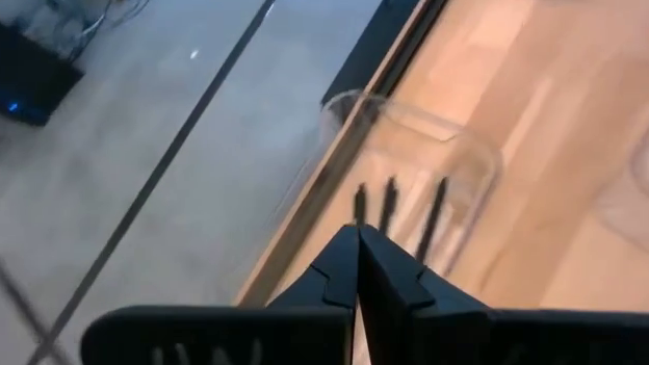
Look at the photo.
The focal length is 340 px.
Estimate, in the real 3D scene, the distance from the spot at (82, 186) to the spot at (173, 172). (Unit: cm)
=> 63.3 centimeters
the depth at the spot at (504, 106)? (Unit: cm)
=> 38.0 centimeters
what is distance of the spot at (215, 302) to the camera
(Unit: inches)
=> 52.3 inches
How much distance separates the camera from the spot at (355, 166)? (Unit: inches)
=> 16.5 inches
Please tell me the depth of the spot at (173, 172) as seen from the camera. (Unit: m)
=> 1.647 meters
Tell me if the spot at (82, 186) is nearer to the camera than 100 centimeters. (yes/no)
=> No
